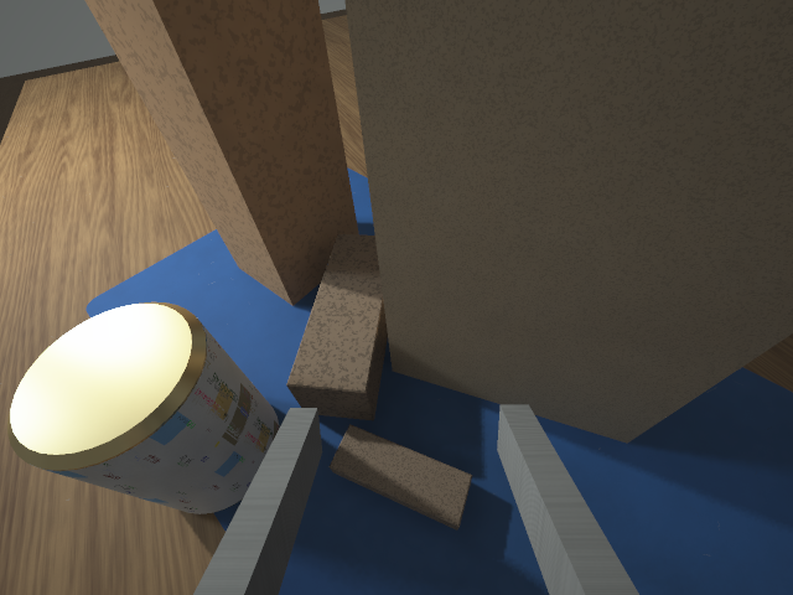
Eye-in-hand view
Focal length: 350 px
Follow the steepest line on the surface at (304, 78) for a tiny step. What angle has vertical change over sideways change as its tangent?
90°
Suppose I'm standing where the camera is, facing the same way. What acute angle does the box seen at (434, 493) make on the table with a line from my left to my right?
23°
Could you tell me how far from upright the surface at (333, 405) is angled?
0°
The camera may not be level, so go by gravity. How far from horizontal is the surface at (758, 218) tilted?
90°
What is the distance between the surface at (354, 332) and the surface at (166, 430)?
11.2 cm
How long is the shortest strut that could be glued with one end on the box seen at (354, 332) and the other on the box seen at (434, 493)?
0.8 cm
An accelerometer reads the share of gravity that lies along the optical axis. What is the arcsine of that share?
51°
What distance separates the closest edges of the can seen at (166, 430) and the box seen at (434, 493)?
3.7 cm
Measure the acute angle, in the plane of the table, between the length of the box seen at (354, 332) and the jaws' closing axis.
83°
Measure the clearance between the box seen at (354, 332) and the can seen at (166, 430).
1.7 cm
